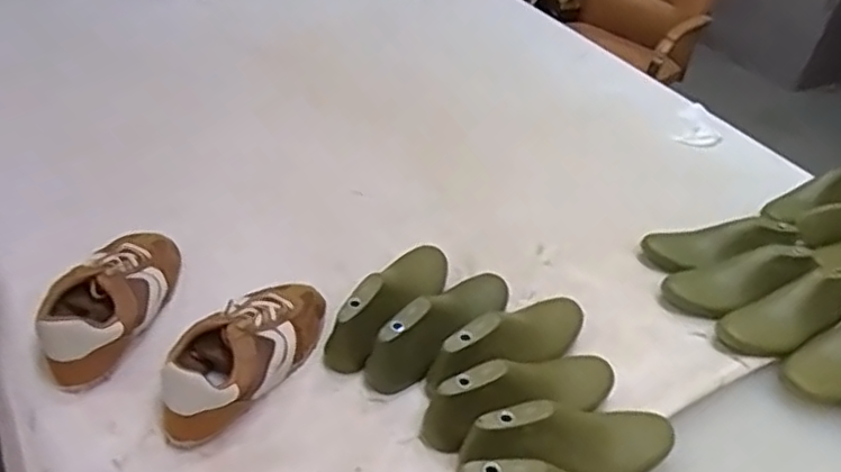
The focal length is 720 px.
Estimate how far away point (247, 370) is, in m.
0.75
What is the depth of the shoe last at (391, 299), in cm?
87.2
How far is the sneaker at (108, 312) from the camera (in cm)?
81.1
